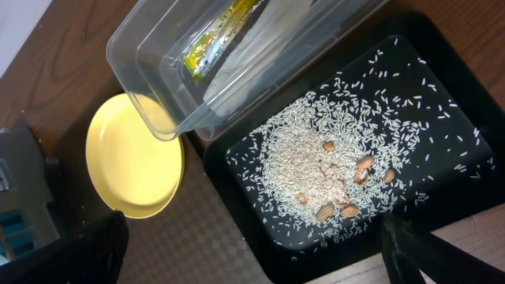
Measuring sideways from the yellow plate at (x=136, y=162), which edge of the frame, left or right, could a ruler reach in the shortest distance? left
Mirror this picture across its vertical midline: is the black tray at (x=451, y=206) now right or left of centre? left
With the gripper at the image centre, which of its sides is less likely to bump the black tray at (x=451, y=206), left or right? left
